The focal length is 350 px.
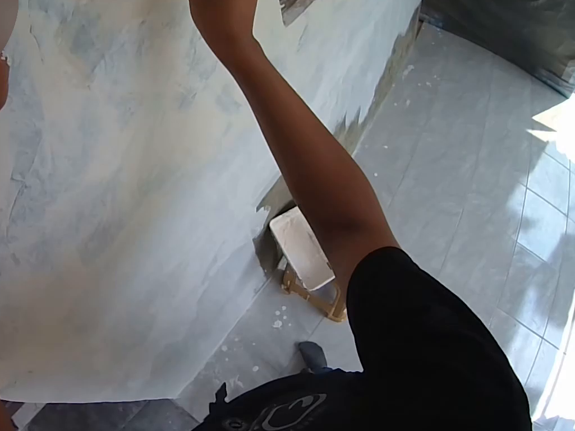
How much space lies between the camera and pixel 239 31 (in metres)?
0.30

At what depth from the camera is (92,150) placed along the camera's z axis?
367 millimetres

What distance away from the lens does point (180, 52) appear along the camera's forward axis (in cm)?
41.8

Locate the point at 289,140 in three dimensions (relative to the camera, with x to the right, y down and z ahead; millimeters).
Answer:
(3, -73, 338)

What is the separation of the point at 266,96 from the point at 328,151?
0.08 meters

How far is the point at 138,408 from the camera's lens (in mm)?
1333

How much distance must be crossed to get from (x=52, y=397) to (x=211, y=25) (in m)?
0.77

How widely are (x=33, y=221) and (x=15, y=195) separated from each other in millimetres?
53

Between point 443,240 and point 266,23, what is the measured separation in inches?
57.85

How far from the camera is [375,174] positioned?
1840 mm

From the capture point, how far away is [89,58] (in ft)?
0.97

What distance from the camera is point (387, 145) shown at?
6.258 feet

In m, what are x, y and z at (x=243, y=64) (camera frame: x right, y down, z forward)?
(-0.038, -0.148, 0.316)

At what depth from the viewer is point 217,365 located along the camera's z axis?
142.3cm

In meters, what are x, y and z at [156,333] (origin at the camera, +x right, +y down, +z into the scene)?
(-0.328, 0.320, 0.825)

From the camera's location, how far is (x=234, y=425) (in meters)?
0.34

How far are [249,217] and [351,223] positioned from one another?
649 mm
